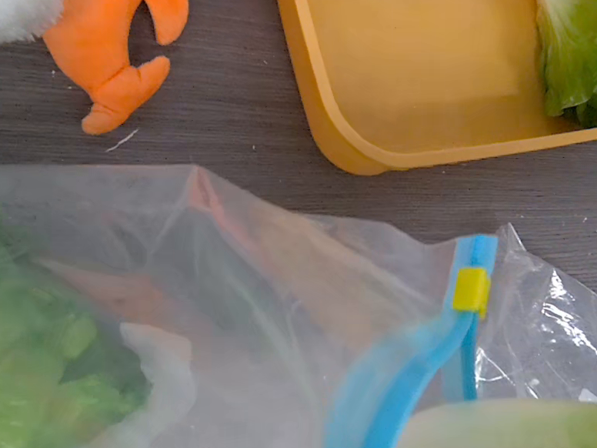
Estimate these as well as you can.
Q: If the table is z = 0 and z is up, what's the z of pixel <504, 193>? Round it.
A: roughly 0 inches
